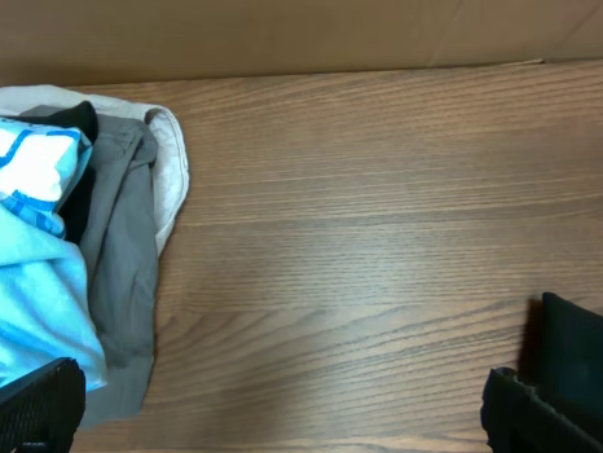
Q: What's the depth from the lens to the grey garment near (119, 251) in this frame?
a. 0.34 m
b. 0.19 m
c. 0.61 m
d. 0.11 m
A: a
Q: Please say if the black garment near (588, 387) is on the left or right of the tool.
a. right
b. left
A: a
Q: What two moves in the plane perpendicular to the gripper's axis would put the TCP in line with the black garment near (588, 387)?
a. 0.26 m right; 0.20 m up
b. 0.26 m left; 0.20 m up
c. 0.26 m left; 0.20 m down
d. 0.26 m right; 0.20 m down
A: d
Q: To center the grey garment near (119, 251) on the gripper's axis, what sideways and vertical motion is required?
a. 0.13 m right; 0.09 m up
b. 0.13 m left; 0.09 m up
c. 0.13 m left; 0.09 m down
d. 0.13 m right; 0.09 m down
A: c
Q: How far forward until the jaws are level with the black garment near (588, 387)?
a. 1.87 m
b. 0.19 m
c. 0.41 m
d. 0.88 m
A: b
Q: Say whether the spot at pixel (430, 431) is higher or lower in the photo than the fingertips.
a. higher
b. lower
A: b
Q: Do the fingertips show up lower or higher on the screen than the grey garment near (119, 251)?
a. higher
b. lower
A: b
